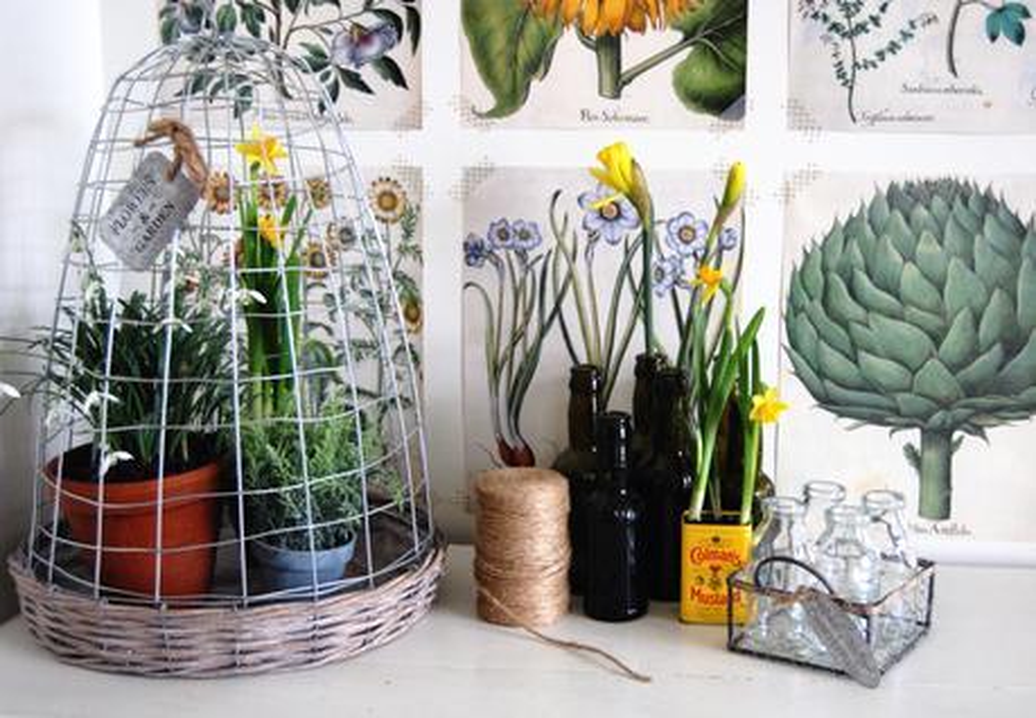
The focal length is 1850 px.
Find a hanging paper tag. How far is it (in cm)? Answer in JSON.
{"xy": [147, 213], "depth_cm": 138.6}
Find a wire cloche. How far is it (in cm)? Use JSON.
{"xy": [224, 389], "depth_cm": 145.2}
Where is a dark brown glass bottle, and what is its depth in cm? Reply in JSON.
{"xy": [666, 484], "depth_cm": 150.1}
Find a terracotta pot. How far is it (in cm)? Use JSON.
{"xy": [141, 529], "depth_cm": 138.0}
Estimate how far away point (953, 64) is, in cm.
156.9
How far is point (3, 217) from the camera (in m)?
1.53
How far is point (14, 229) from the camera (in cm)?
154.5
